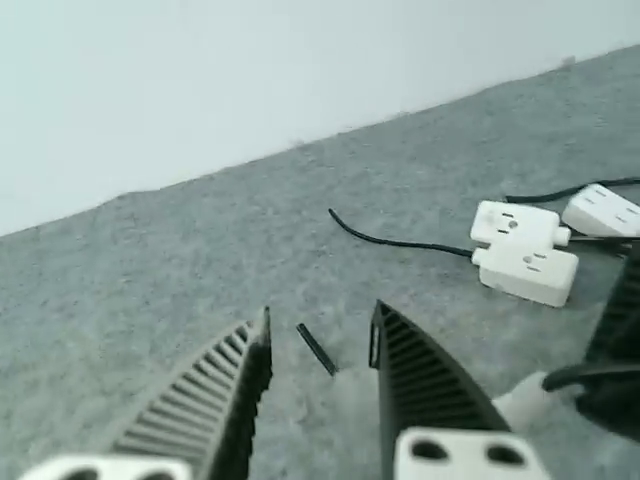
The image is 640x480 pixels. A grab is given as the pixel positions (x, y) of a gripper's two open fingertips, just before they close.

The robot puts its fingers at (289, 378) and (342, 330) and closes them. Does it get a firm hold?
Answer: Yes

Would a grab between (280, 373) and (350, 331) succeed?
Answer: Yes

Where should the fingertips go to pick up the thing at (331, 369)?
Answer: [[298, 368], [337, 340]]

